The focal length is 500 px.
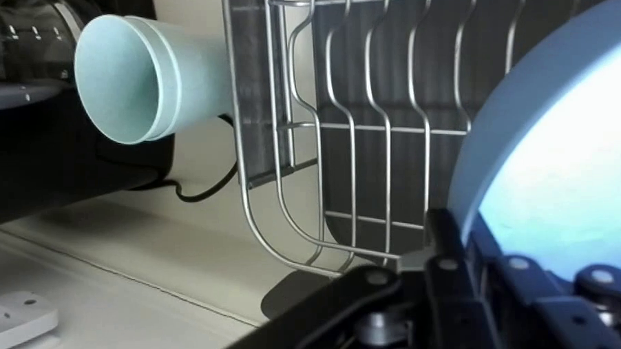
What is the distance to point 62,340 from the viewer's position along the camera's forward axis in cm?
44.2

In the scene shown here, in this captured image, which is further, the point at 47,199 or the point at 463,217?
the point at 47,199

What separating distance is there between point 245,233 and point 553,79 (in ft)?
1.441

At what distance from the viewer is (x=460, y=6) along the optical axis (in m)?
0.327

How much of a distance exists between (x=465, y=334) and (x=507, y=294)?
0.109 feet

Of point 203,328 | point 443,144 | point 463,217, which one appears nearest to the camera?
point 463,217

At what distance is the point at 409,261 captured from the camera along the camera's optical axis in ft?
0.450

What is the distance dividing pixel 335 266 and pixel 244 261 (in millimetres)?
121

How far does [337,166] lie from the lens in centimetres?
41.0

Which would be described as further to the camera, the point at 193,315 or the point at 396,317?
the point at 193,315

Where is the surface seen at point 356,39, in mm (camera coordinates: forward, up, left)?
(378, 101, -35)

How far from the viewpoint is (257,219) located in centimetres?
47.5

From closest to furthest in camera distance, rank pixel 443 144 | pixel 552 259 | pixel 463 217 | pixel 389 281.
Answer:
pixel 389 281
pixel 463 217
pixel 552 259
pixel 443 144

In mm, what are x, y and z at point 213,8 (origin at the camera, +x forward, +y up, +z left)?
(483, 153, 89)

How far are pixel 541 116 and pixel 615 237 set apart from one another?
93mm

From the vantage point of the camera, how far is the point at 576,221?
0.599ft

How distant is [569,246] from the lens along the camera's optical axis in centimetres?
18.4

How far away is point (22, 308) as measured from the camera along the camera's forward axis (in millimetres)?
445

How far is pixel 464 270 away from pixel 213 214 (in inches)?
18.09

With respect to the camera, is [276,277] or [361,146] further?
[276,277]

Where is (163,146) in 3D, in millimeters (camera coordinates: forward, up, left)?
(574, 31, 159)

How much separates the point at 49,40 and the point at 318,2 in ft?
0.874

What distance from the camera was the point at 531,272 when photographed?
11.8 cm
